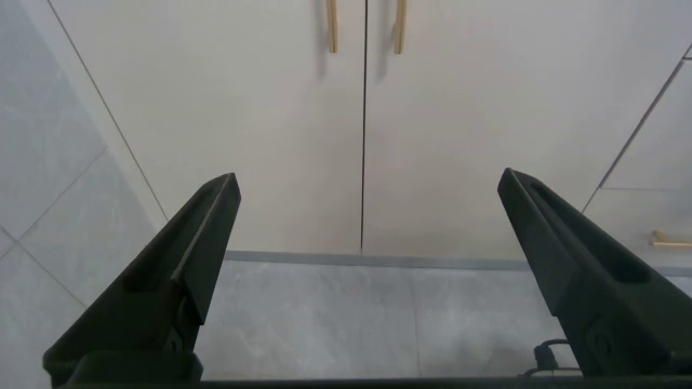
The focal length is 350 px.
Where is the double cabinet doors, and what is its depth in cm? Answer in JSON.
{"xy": [465, 119], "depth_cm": 49.6}
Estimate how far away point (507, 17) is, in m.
0.401
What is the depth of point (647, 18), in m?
0.398
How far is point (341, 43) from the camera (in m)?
0.427
